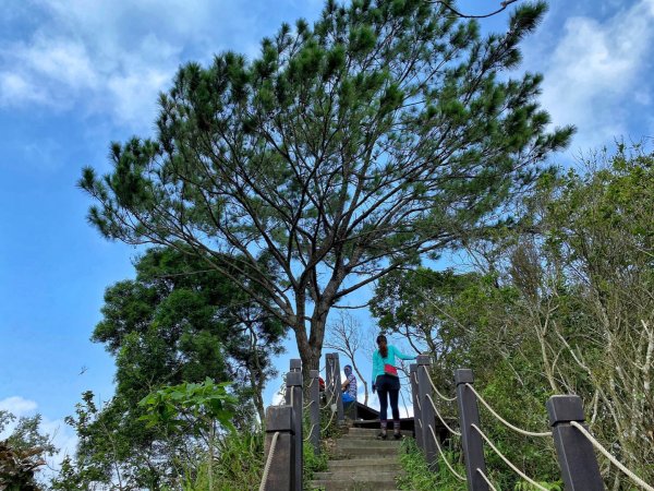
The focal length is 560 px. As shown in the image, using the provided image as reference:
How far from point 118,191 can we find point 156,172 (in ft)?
2.00

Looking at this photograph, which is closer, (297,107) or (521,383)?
(521,383)

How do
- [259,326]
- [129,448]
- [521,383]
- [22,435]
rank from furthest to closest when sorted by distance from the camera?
1. [259,326]
2. [22,435]
3. [129,448]
4. [521,383]

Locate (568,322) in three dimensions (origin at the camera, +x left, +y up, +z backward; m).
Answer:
(-2.24, -0.71, -5.18)

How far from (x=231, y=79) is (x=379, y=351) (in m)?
3.80

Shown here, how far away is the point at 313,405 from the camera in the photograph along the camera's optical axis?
214 inches

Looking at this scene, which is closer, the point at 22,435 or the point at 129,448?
the point at 129,448

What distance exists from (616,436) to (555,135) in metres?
5.83

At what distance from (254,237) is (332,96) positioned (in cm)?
345

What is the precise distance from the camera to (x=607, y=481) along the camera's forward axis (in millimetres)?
3713

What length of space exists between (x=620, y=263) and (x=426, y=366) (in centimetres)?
189

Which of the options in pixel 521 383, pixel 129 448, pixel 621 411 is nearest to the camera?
pixel 621 411

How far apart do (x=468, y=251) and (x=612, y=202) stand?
2.22 metres

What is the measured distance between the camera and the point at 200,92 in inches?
277

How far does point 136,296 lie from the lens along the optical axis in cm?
1105

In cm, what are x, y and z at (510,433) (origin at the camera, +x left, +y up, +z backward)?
(-148, -152, -450)

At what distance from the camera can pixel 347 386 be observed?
8.17 metres

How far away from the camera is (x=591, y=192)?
5164 mm

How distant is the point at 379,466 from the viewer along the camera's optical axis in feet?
15.6

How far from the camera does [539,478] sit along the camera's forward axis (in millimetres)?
4070

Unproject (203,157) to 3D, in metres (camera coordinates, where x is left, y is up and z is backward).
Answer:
(1.71, 1.21, -7.72)

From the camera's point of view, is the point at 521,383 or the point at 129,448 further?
the point at 129,448

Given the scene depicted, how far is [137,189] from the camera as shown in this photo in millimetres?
7664
